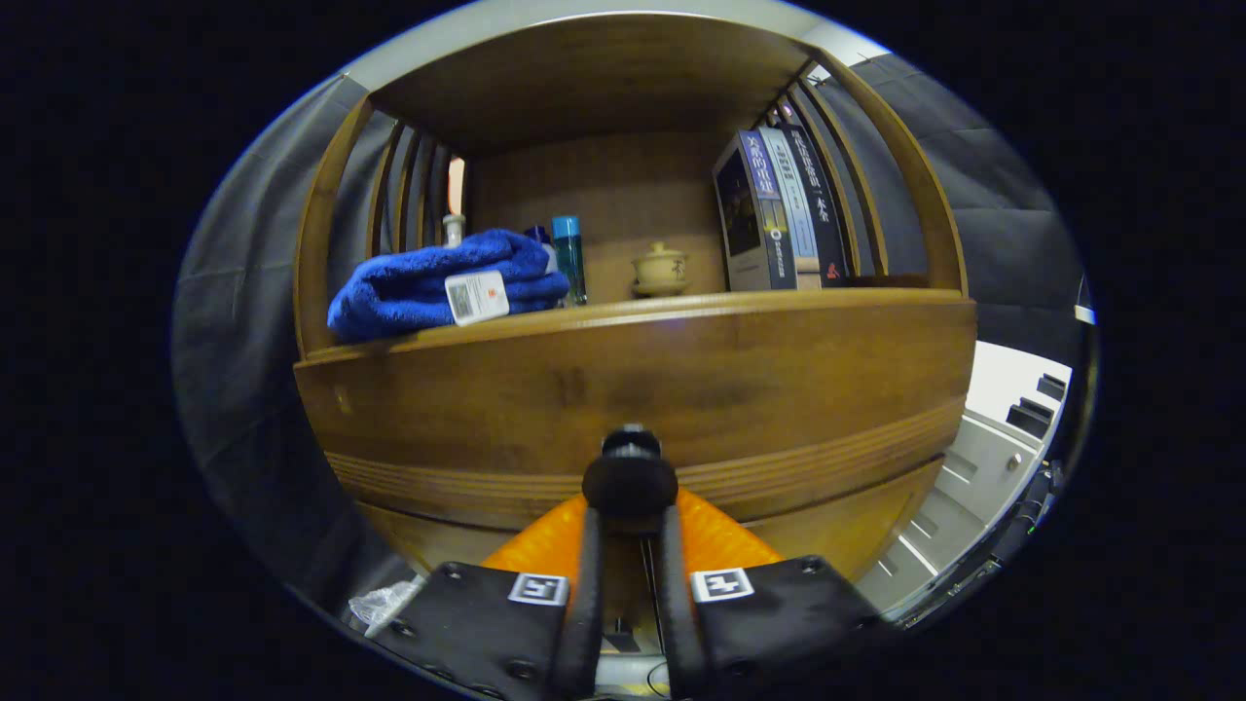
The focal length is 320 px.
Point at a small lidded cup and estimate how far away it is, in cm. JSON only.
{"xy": [659, 270], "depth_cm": 41.4}
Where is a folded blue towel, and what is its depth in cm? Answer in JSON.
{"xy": [429, 282], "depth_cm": 17.5}
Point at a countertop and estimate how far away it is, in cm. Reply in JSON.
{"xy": [798, 298], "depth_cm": 15.0}
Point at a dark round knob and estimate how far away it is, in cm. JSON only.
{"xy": [630, 479], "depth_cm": 11.2}
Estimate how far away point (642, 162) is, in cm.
47.3
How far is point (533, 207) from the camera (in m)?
0.50
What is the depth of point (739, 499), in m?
0.17
